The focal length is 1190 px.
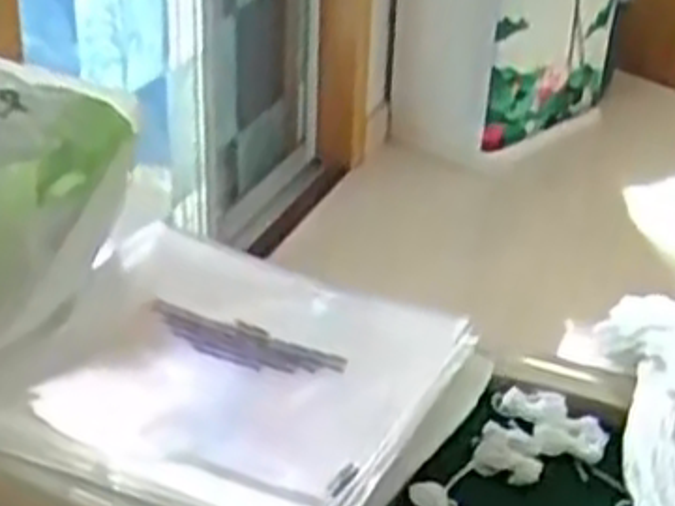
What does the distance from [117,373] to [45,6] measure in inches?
51.55

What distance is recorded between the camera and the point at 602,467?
2.006 ft

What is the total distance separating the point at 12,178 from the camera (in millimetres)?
707

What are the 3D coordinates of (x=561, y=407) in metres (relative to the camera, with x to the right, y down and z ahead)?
(0.120, 0.083, 0.636)

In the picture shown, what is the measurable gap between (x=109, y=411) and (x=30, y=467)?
5.1 cm

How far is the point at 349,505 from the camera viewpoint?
0.523 m

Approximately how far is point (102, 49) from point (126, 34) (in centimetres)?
7.5

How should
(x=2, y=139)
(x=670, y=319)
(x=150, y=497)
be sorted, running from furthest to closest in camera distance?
1. (x=2, y=139)
2. (x=670, y=319)
3. (x=150, y=497)

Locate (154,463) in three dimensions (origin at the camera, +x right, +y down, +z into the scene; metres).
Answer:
(-0.082, 0.095, 0.531)

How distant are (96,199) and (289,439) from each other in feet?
0.609

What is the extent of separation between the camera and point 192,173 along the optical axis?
2479 mm

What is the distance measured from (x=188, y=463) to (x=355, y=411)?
0.296ft

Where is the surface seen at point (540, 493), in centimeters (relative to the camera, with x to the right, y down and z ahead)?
(10.4, 12.3, 60.3)

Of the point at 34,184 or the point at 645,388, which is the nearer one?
the point at 645,388

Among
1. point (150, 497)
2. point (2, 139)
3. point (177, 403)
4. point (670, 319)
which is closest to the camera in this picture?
point (150, 497)

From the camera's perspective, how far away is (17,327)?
614 mm

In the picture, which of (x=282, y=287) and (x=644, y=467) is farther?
(x=282, y=287)

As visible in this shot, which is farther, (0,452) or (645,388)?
(645,388)

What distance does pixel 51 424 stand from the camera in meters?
0.548

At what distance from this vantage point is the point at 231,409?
1.886ft

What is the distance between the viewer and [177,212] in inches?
100.60

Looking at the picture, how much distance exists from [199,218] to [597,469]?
6.725 feet

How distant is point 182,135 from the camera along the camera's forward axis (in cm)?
239.8
